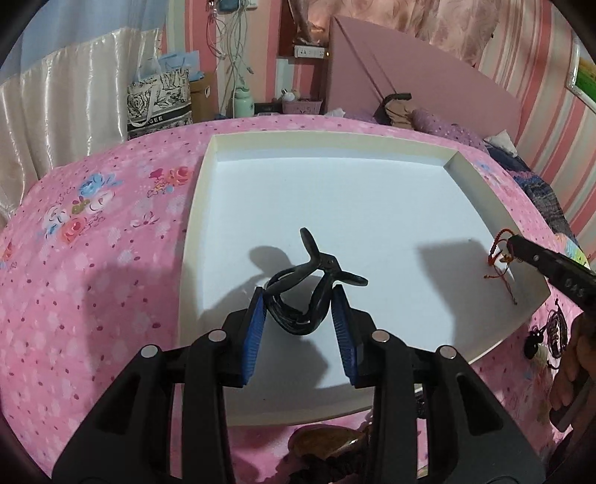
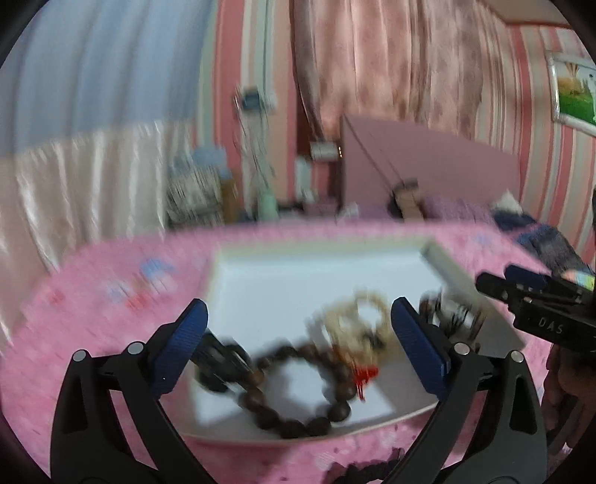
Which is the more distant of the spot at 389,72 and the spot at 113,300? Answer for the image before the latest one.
the spot at 389,72
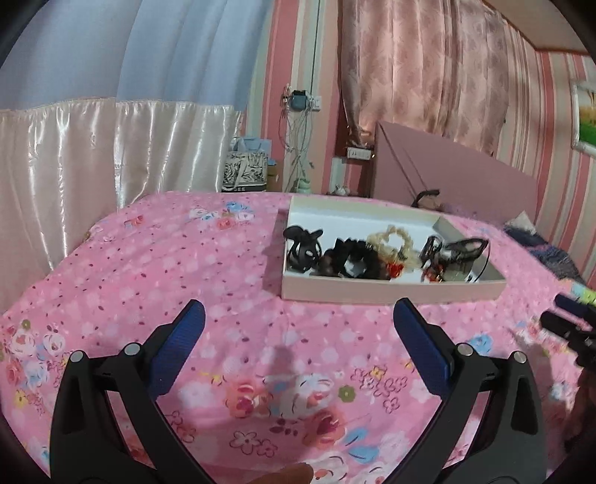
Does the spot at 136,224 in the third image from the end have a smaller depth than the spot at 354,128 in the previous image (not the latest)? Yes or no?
yes
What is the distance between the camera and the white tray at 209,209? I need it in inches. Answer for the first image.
7.4 in
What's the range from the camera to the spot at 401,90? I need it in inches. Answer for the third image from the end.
37.2 in
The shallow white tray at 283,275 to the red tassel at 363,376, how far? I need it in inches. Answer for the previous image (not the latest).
6.6 in
